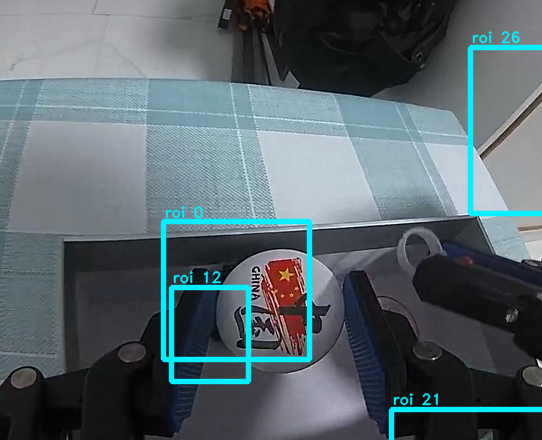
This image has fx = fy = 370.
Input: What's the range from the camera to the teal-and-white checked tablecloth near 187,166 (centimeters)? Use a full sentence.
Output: The picture puts the teal-and-white checked tablecloth near 187,166 at a depth of 20.7 centimetres.
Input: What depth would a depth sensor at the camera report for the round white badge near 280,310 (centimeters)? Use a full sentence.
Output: The round white badge near 280,310 sits 11.8 centimetres from the camera.
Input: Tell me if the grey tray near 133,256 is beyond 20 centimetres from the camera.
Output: No
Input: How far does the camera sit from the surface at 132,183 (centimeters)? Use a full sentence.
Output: The camera sees the surface at 132,183 at a depth of 19.0 centimetres.
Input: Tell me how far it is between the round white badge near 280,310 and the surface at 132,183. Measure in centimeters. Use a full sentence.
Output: The direct distance between the round white badge near 280,310 and the surface at 132,183 works out to 11.6 centimetres.
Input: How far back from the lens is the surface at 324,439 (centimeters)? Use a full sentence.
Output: The surface at 324,439 sits 15.0 centimetres from the camera.
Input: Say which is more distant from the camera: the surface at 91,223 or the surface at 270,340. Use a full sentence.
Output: Of the surface at 91,223 and the surface at 270,340, the more distant from the viewpoint is the surface at 91,223.
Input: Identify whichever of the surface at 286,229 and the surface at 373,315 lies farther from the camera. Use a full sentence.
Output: Comparing the surface at 373,315 and the surface at 286,229, the more distant object is the surface at 286,229.
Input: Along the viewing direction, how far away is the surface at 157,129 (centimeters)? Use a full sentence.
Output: The surface at 157,129 is at a depth of 21.2 centimetres.
